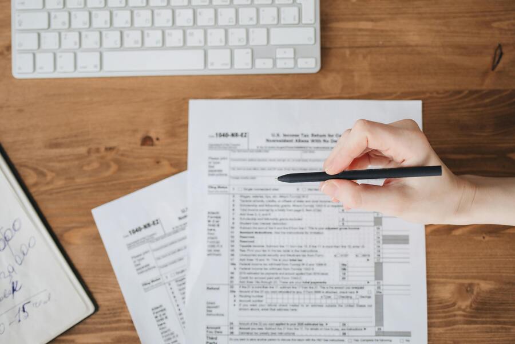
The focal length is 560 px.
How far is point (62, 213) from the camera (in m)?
0.536
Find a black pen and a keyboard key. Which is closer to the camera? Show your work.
Black pen: pixel (364, 175), depth ≈ 43.8 cm
Keyboard key: pixel (154, 60), depth ≈ 52.9 cm
Comparison: 43.8 < 52.9
Answer: black pen
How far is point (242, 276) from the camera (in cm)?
52.6
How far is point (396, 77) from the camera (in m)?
0.533
